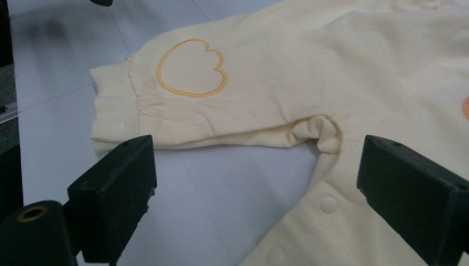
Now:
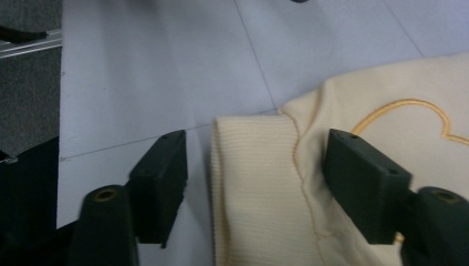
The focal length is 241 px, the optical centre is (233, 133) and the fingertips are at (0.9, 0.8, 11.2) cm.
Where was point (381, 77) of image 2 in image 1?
[175, 33]
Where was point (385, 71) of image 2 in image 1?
[178, 30]
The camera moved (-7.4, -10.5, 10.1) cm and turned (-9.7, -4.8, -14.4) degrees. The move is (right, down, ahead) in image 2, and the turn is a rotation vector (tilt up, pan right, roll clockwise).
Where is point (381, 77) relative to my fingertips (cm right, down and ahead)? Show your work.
In image 1: (175, 33)
Lens distortion: small
With the camera's turn undone = (175, 33) rotated by (9.7, 4.8, 14.4) degrees = (225, -27)
Disparity in x = 225 - 381 = -156 px
Pixels from centre = 225 - 233 = -8 px
Depth = (focal length * move right - pixels from centre * move ahead) / disparity = (241 * (-7.4) - (-8) * 10.1) / (-156) = (-1783.4 - (-80.8)) / (-156) = -1702.6 / (-156) = 10.9 cm
Right of the camera = (x - centre x) * depth / focal length = (381 - 233) * 10.9 / 241 = 6.7 cm
Down from the camera = (y - centre y) * depth / focal length = (77 - 133) * 10.9 / 241 = -2.5 cm
From the fingertips = (right, down, depth) - fingertips = (6.7, -2.5, 10.9) - (0.9, 0.8, 11.2) = (5.8, -3.3, -0.3) cm
Between the fingers? no
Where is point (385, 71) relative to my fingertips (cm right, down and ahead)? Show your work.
In image 1: (178, 30)
Lens distortion: small
With the camera's turn undone = (178, 30) rotated by (9.7, 4.8, 14.4) degrees = (229, -30)
Disparity in x = 229 - 385 = -156 px
Pixels from centre = 229 - 233 = -4 px
Depth = (focal length * move right - pixels from centre * move ahead) / disparity = (241 * (-7.4) - (-4) * 10.1) / (-156) = (-1783.4 - (-40.4)) / (-156) = -1743 / (-156) = 11.2 cm
Right of the camera = (x - centre x) * depth / focal length = (385 - 233) * 11.2 / 241 = 7.1 cm
Down from the camera = (y - centre y) * depth / focal length = (71 - 133) * 11.2 / 241 = -2.9 cm
From the fingertips = (right, down, depth) - fingertips = (7.1, -2.9, 11.2) - (0.9, 0.8, 11.2) = (6.2, -3.7, 0.0) cm
Between the fingers? no
